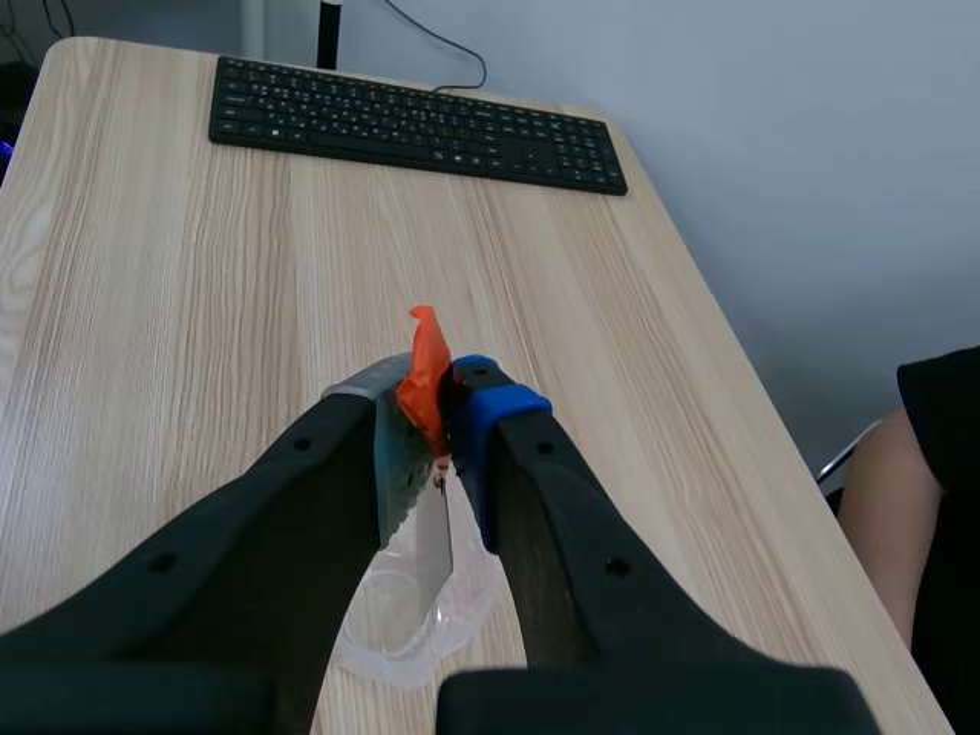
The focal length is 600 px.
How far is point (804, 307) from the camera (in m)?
0.781
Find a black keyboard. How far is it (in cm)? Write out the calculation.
Location: (415, 124)
Endpoints: (211, 98), (615, 151)
Size in the image = √((615 − 211)² + (151 − 98)²) = 407 px
Physical size ≈ 41.4 cm
Distance from the camera = focal length × physical size / size in the image = 600 × 41.4 / 407 = 61.0 cm
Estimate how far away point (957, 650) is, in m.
0.517
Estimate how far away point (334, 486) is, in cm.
9.0
